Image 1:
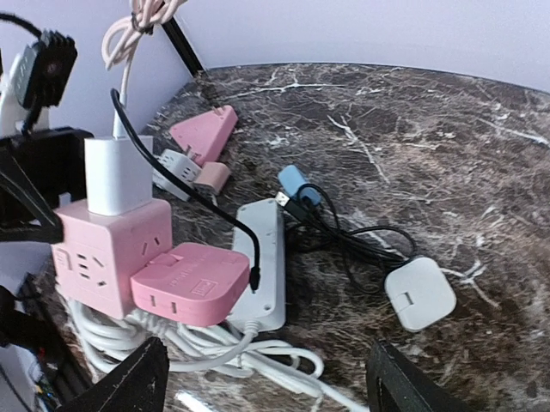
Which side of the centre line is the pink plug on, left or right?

left

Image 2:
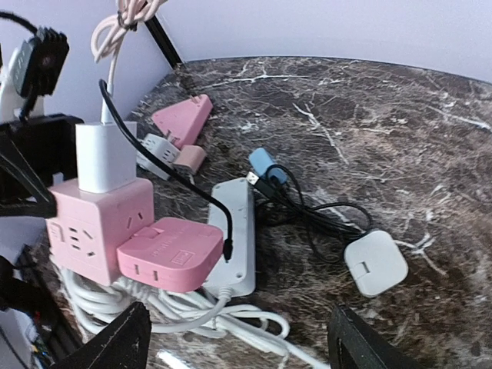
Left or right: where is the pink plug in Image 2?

left

